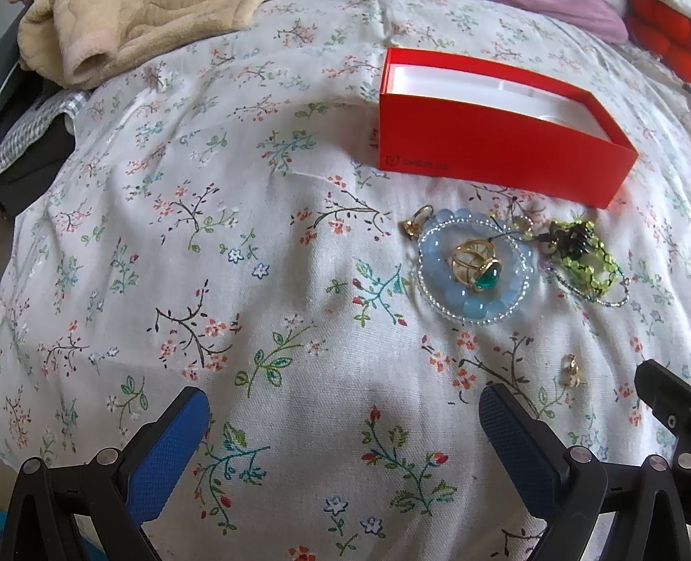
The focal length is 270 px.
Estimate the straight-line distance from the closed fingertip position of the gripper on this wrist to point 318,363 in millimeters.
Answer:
13

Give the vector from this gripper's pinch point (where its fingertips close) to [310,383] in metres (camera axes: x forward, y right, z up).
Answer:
(0.001, -0.015, -0.006)

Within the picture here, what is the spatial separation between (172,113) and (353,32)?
25.1 cm

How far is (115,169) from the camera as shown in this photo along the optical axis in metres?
0.252

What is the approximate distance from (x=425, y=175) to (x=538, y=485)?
18.7 cm

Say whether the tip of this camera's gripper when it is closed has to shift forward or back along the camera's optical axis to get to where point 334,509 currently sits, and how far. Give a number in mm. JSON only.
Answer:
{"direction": "back", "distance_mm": 22}

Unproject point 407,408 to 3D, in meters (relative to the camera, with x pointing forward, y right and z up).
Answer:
(0.127, 0.027, -0.051)

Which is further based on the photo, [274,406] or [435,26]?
[435,26]

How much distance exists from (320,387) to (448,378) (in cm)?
5.8

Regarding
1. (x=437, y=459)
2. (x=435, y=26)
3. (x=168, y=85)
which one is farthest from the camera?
(x=168, y=85)

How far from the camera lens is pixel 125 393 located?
0.454 ft

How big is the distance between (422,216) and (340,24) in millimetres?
341

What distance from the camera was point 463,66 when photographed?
0.629 ft

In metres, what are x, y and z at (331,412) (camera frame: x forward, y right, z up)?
(0.127, -0.006, -0.051)

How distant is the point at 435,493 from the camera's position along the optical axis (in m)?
0.108

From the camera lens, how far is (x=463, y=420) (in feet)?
0.410

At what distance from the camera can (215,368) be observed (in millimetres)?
142

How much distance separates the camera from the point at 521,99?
0.185m

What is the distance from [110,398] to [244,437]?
92 millimetres

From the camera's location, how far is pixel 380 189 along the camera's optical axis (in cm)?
18.9

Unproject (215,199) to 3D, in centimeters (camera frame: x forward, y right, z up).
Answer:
(19.4, -8.8, 6.1)

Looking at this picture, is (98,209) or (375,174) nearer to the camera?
(375,174)

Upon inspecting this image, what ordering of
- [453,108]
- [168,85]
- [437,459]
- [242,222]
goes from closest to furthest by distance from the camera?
1. [437,459]
2. [453,108]
3. [242,222]
4. [168,85]

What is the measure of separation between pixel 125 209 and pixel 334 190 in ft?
0.590

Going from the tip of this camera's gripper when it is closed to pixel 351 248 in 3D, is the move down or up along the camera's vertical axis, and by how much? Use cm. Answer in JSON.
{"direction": "up", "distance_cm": 5.7}

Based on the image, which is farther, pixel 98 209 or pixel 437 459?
pixel 98 209

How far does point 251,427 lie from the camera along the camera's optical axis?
0.124 meters
